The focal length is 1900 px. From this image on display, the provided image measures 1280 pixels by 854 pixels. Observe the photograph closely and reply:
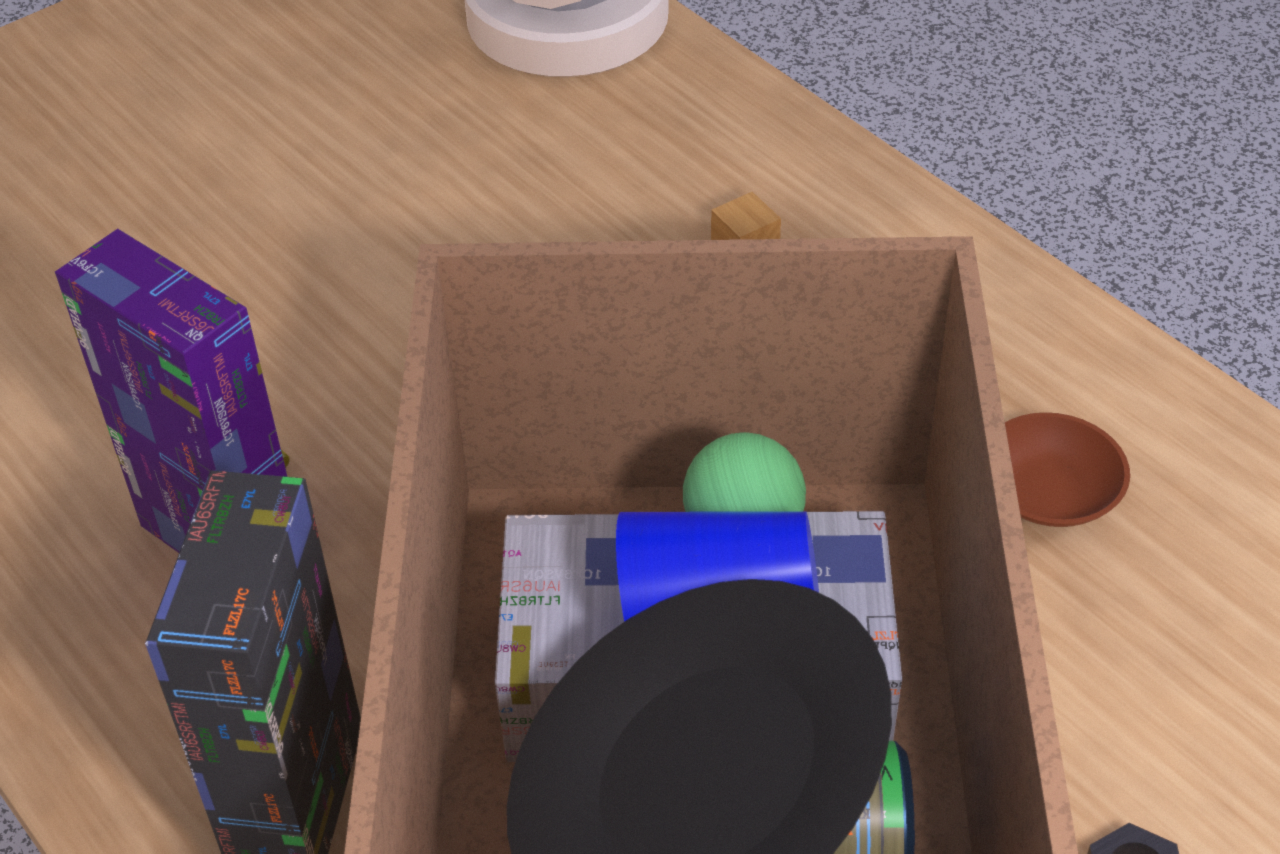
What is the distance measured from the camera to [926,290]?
0.904 meters

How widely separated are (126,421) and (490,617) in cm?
20.3

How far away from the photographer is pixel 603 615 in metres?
0.869

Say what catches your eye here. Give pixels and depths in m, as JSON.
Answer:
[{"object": "plate", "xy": [709, 731], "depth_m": 0.757}]

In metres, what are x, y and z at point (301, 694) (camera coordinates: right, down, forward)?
(-0.143, 0.113, 0.801)

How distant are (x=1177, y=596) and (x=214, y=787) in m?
0.482

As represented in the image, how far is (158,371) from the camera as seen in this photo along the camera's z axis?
860 millimetres

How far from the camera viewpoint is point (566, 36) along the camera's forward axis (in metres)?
1.233

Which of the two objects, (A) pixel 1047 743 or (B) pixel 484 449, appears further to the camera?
(B) pixel 484 449

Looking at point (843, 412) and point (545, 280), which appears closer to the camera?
point (545, 280)

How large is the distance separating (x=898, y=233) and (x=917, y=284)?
25.2cm

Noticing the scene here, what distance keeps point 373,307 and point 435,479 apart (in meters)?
0.265

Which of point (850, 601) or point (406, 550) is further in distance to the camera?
point (850, 601)

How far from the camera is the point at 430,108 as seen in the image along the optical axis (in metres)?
1.240

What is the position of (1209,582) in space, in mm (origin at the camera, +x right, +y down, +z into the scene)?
(289, 79, 962)

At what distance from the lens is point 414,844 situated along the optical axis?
0.790 meters

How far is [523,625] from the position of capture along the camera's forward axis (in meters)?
0.866

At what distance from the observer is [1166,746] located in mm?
897
